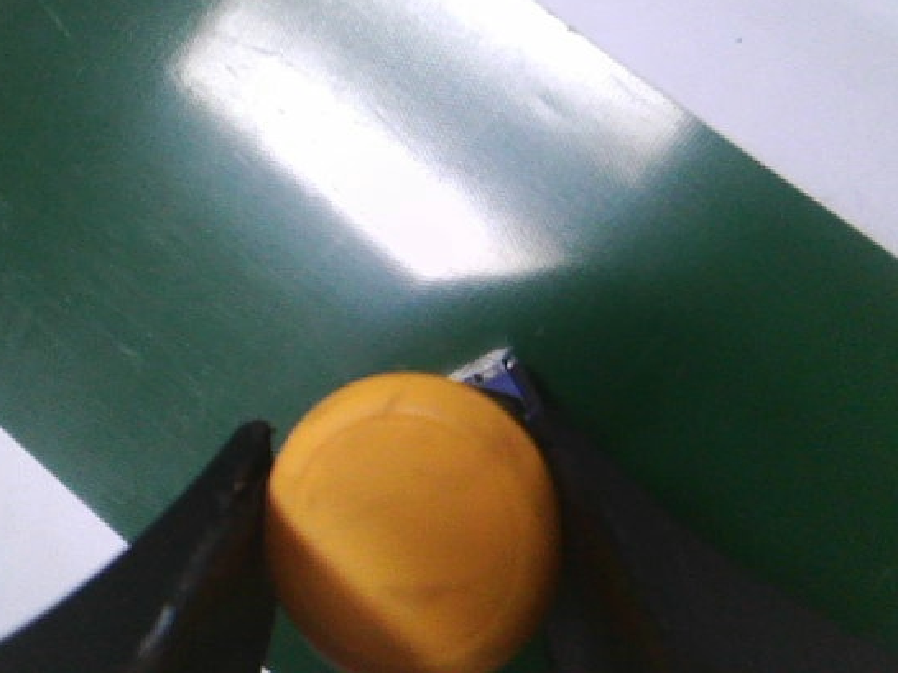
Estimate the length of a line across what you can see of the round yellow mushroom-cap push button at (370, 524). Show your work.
True size ≈ 3.3 cm
Edge pixels: (267, 524), (558, 524)
Size in the image = 558 - 267 = 291 px
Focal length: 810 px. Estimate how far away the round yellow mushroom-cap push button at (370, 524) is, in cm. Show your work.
Distance from the camera = focal length * true size / size in the image = 810 * 3.3 / 291 = 9.2 cm
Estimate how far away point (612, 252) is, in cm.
17.1
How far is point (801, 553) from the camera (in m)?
0.163
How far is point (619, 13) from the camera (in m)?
0.244
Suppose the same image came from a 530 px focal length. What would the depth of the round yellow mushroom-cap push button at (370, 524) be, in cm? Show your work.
Distance from the camera = focal length * true size / size in the image = 530 * 3.3 / 291 = 6.0 cm
